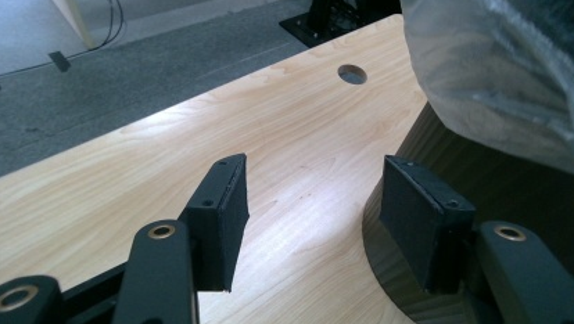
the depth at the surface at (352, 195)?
35.6 centimeters

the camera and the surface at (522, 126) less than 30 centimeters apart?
yes

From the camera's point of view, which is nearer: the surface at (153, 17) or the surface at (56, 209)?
the surface at (56, 209)

